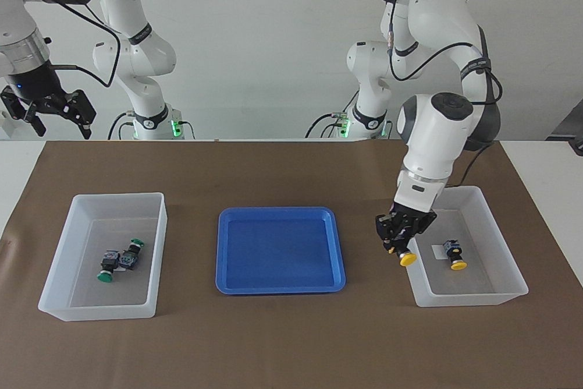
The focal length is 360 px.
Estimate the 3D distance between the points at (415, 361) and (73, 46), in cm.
178.3
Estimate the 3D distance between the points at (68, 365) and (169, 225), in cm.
41.5
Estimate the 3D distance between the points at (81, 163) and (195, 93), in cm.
83.2
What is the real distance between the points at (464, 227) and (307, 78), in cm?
107.2
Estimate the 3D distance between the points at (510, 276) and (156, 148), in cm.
109.9
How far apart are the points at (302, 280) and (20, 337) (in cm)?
69.2
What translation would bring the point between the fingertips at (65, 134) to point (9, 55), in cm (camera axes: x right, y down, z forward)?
2.2, -7.5, -18.7
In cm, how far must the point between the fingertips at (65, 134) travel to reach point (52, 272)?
34.4
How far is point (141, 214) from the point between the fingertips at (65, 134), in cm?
38.1
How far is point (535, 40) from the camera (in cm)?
166.9
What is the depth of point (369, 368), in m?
0.817
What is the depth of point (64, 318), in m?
0.859
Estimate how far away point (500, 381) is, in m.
0.811
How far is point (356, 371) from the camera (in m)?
0.813
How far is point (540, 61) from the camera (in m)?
1.762
